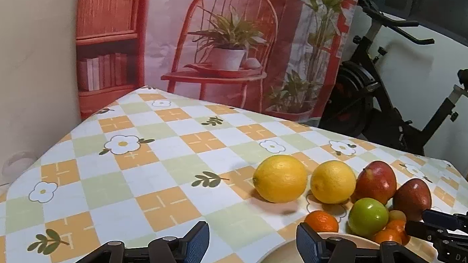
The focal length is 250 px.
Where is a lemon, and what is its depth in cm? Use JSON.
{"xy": [279, 179], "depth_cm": 26.9}
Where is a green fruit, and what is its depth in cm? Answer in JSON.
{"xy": [369, 214], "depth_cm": 25.4}
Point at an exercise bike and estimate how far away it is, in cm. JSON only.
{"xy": [350, 113], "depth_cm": 135.4}
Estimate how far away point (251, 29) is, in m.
0.83
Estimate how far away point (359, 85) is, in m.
1.25
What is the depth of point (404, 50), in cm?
121.6
